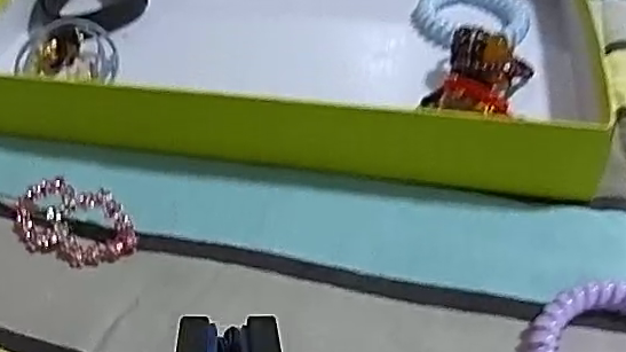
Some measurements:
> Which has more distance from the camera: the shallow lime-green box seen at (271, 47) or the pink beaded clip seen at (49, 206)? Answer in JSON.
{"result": "shallow lime-green box"}
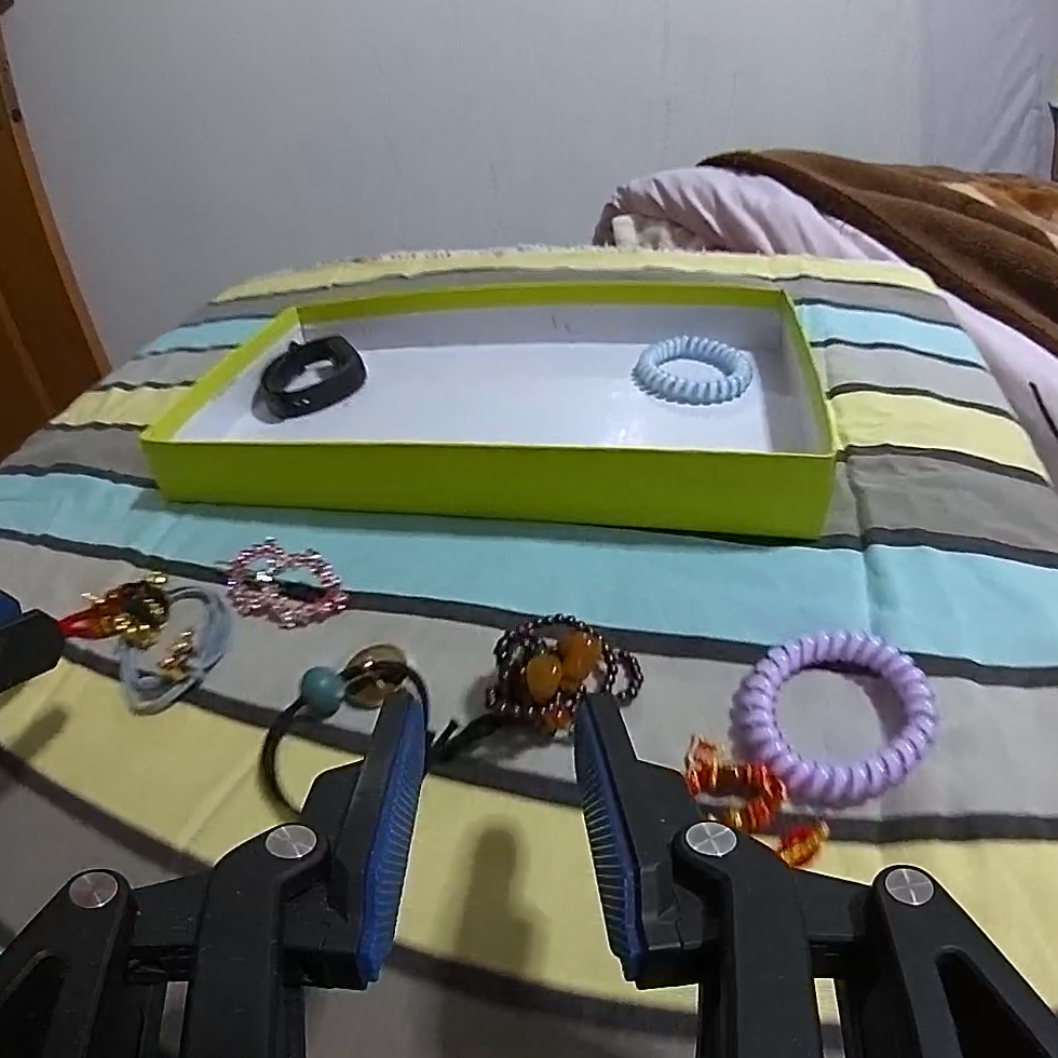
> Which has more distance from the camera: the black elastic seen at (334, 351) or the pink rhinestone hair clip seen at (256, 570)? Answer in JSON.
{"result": "black elastic"}
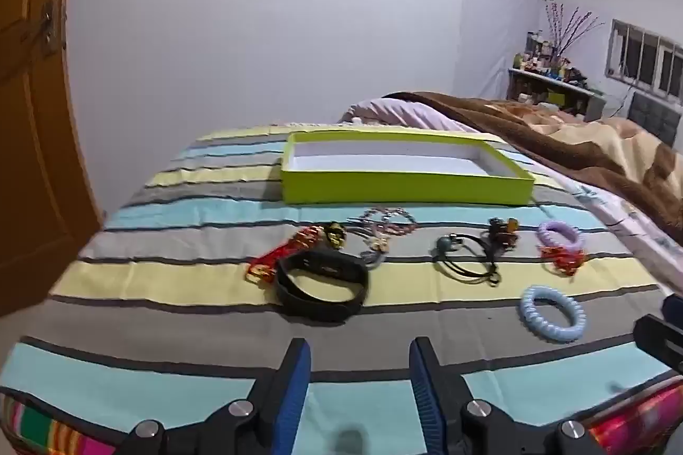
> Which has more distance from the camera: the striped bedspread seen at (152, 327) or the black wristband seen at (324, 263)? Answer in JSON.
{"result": "black wristband"}
